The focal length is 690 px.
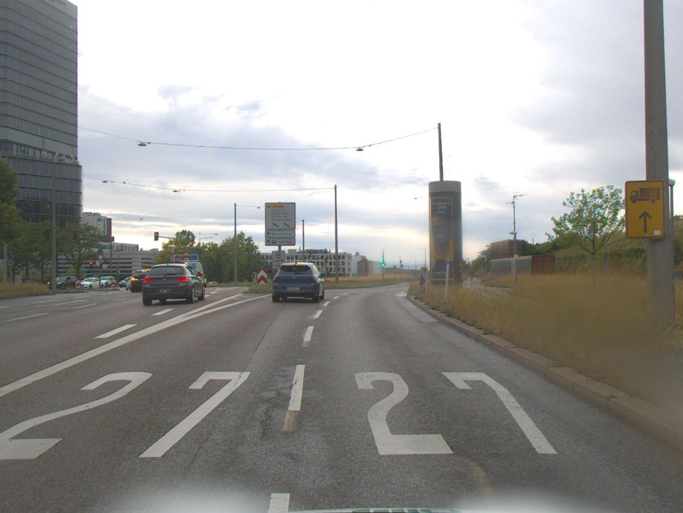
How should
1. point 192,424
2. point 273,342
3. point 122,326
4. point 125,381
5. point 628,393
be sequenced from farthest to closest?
point 122,326 → point 273,342 → point 125,381 → point 628,393 → point 192,424

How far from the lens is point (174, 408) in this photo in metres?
7.25

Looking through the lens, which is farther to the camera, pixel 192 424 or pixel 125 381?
pixel 125 381

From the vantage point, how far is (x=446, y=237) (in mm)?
29618

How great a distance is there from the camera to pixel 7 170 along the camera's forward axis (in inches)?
1806

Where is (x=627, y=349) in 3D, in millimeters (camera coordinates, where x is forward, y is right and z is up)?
(8323, 3514, -1083)

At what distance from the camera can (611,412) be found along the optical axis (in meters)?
7.07

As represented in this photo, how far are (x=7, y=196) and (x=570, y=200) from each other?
1386 inches

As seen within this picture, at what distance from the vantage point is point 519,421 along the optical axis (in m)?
6.65

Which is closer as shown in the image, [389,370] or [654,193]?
[389,370]

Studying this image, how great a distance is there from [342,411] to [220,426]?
1.26 m

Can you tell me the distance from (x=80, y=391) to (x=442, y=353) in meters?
5.91

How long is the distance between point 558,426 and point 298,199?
41.9m

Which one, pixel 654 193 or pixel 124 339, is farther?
pixel 124 339

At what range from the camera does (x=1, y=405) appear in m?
7.54

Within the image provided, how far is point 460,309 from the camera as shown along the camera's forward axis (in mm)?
16763

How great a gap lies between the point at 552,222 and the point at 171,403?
98.2 feet

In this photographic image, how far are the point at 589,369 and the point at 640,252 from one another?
53.1 meters

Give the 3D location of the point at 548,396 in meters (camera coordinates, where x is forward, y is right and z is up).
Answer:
(7.91, 2.40, -1.55)

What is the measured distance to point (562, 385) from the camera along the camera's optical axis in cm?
857

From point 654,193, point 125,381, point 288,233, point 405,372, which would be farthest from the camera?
point 288,233

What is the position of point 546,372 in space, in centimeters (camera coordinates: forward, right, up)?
(918, 276, -149)

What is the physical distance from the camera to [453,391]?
817 cm
